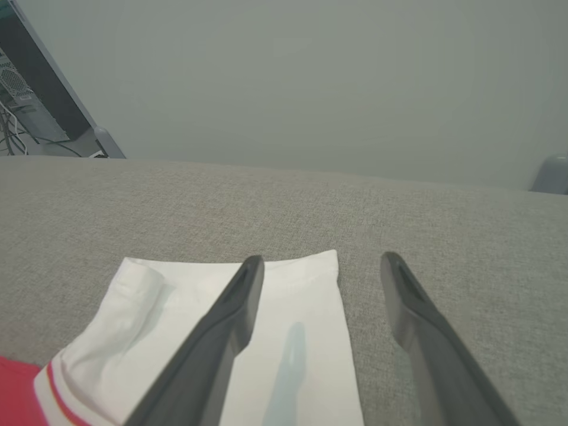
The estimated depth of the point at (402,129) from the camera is 45 centimetres.
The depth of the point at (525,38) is 31 centimetres.
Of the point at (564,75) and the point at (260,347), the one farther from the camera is the point at (564,75).
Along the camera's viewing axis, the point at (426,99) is 40 centimetres out.
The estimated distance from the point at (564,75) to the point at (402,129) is 21 centimetres.
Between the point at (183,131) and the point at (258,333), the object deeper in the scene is the point at (183,131).
